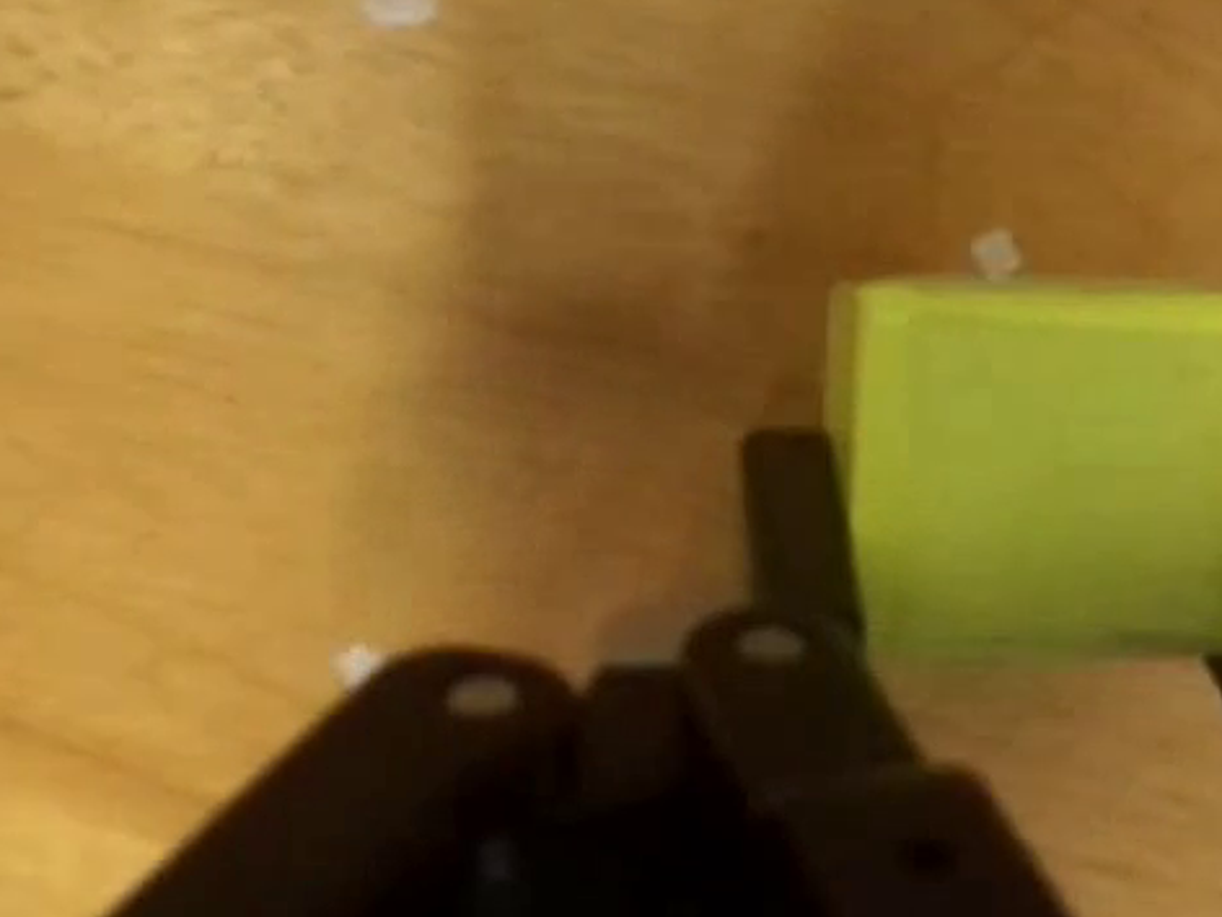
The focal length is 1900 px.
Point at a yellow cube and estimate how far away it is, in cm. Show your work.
Location: (1075, 467)
Endpoints: (1070, 286), (1070, 656)
Span in pixels = 656 - 286 = 370 px
True span ≈ 3.0 cm
Distance = focal length × true span / span in pixels = 1900 × 3.0 / 370 = 15.4 cm
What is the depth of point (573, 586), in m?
0.206
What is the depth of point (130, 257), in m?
0.194
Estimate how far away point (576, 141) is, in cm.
18.9
